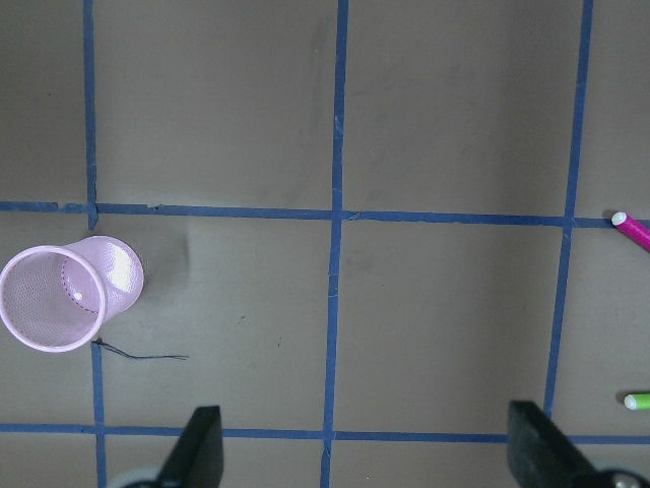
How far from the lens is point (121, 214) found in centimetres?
47.7

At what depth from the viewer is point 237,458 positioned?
0.516 m

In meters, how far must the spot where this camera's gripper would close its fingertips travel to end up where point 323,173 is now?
0.339

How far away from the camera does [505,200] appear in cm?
48.0

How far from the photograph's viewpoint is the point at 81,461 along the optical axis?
51.4 cm

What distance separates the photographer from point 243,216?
479 millimetres

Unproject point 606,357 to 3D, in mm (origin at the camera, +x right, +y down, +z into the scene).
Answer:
(300, 121, 505)

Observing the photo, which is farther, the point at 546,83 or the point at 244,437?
the point at 244,437

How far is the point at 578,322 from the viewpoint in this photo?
49.9cm

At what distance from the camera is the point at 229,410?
0.508 metres

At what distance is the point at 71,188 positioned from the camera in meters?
0.473

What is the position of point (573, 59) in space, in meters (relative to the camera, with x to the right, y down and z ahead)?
(0.241, -0.181, 0.461)

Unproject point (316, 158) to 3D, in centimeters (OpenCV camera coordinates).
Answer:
(-1.1, -8.6, 47.1)

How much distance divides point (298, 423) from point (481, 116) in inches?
14.65

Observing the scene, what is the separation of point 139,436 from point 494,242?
43.0cm

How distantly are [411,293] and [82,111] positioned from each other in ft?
1.233

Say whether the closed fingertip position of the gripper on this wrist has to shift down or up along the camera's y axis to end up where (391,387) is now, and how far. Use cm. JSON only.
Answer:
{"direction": "down", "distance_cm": 9.6}

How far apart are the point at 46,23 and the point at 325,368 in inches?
17.28

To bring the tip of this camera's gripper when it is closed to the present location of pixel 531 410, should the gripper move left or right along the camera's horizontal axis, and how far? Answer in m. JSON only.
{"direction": "right", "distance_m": 0.047}

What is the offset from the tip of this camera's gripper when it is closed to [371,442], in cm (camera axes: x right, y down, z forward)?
(3.6, 15.9, 35.6)

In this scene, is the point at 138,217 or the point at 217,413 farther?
the point at 138,217

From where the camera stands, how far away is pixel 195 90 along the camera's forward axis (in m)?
0.461

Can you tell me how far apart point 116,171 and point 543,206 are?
17.02 inches

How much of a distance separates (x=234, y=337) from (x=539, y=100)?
15.40 inches
